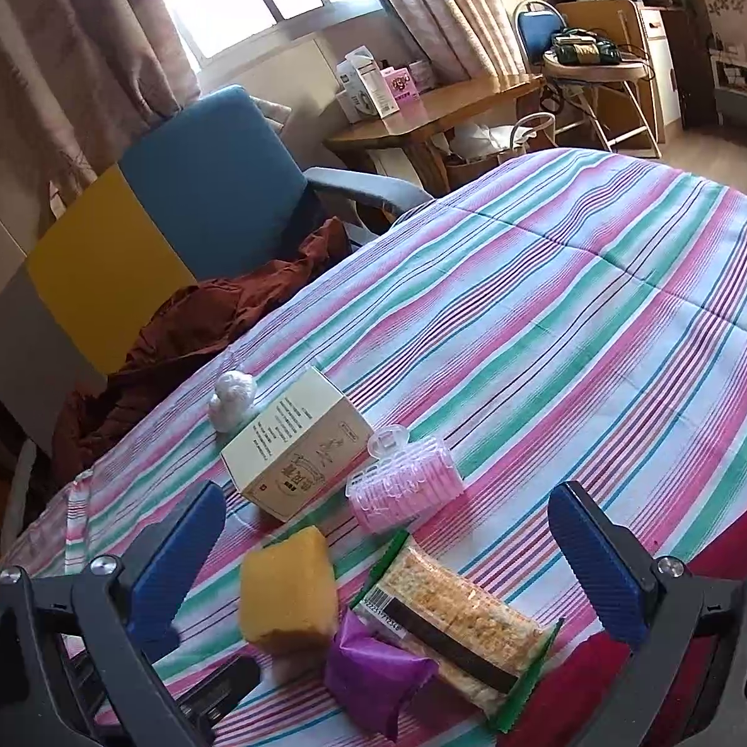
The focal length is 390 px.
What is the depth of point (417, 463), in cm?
21.3
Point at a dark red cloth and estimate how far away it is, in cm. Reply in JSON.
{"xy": [212, 331], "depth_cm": 55.4}
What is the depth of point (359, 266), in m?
0.459
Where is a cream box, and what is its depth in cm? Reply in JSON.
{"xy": [297, 457], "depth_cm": 24.8}
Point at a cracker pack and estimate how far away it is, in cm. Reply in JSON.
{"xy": [464, 628], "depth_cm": 15.3}
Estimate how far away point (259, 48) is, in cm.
89.4
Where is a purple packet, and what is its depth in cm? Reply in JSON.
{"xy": [372, 678], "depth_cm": 14.1}
